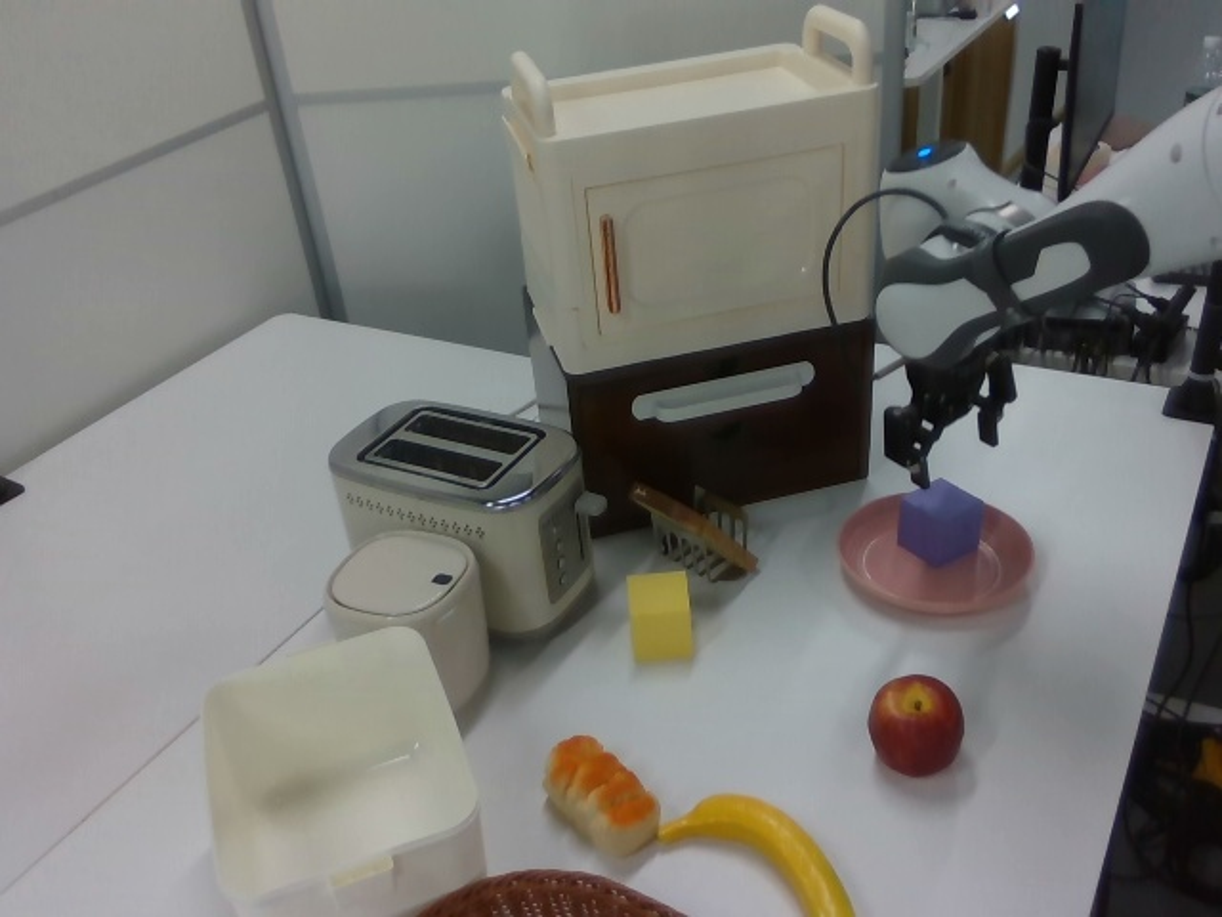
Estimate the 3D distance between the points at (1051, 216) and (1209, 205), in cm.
10.6
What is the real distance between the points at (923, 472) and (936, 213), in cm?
29.0
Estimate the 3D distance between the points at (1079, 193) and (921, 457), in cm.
40.3
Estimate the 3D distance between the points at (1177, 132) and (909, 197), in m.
0.271
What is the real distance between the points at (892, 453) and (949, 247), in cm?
28.7
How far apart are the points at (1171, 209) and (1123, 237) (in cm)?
3.3
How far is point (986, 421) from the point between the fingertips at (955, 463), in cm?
5.3
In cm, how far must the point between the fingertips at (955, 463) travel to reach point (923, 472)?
5.5
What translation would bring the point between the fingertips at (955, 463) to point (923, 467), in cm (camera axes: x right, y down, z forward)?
-4.4, 0.4, -3.9
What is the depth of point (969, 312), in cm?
89.2
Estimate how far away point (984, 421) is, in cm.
120.6
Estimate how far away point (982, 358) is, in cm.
111.0
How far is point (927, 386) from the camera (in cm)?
111.9
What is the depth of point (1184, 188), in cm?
74.2
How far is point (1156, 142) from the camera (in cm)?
76.3
